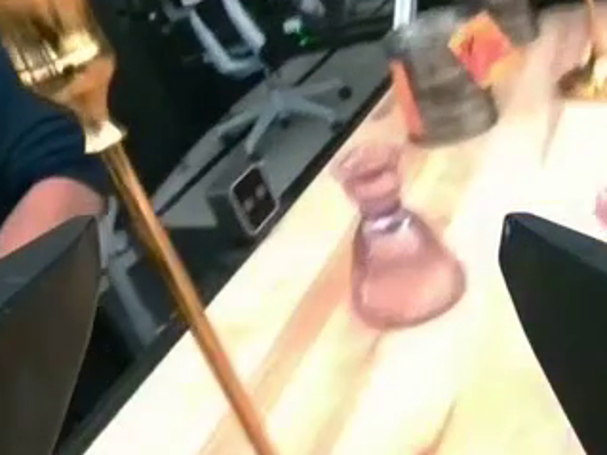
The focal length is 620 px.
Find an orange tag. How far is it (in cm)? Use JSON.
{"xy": [482, 48], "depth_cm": 47.5}
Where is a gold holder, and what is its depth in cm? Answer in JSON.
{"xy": [35, 6], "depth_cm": 13.4}
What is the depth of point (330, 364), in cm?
33.5
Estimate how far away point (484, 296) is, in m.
0.338
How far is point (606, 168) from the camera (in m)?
0.400
